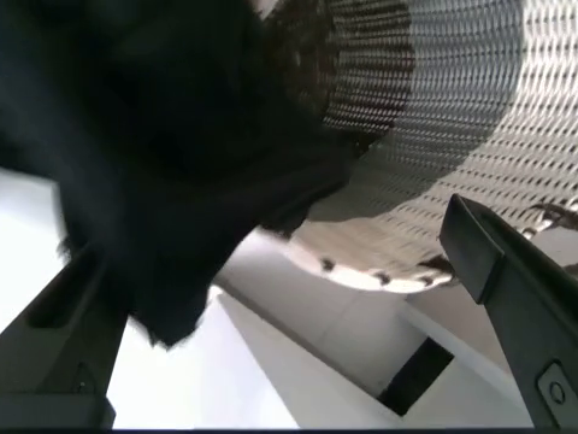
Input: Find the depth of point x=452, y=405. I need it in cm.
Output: 89.9 cm
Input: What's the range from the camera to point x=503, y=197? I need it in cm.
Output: 38.8 cm
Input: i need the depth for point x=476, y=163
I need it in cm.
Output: 46.4 cm
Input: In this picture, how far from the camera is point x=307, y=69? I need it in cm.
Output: 63.7 cm
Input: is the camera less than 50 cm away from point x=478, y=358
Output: no
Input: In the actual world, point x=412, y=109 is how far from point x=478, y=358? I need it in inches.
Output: 24.8 in
